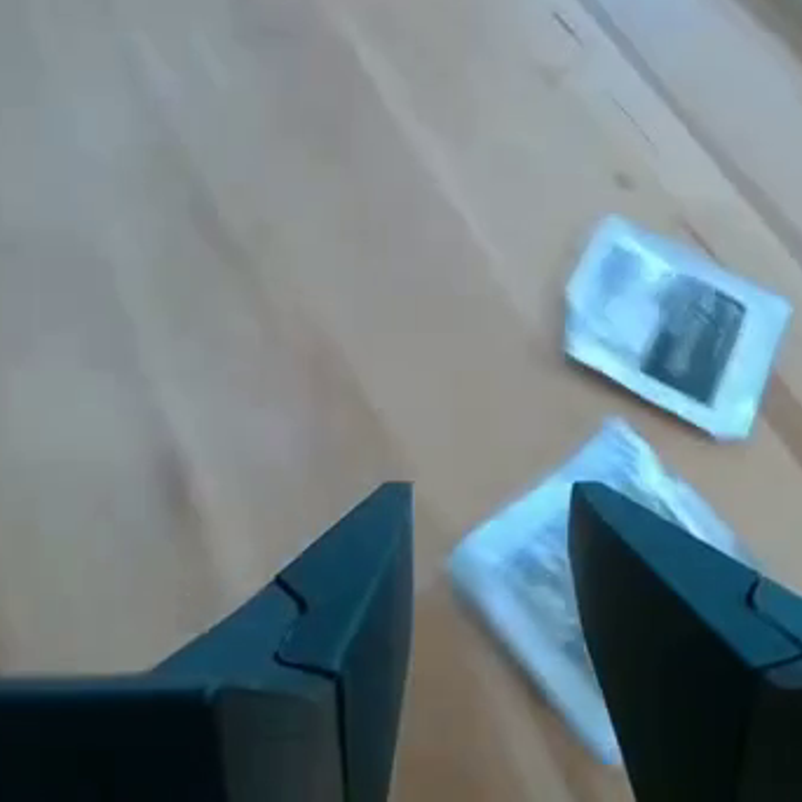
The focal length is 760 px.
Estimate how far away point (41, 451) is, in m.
0.164
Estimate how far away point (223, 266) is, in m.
0.195
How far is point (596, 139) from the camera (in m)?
0.237
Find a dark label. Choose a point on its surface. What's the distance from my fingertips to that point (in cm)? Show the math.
Where the fingertips would meet: at (505, 511), depth ≈ 10.9 cm
Dark label: at (692, 343), depth ≈ 20.1 cm
Ahead = object depth − fingertip depth = 20.1 − 10.9 = 9.2 cm
Right of the fingertips ≈ 5.9 cm
Down from the fingertips ≈ -2.9 cm
Total distance = √(ahead² + right² + down²) = √(9.2² + 5.9² + (-2.9)²) = 11.3 cm
